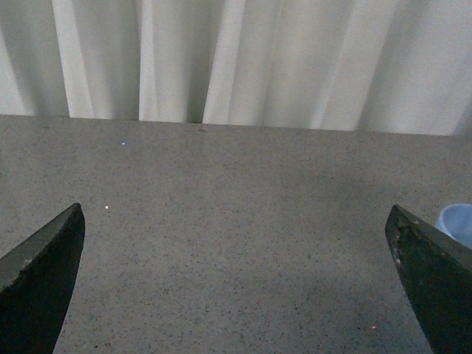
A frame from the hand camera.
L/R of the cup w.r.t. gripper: right
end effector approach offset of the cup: 19.1 centimetres
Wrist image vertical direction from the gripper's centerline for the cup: down
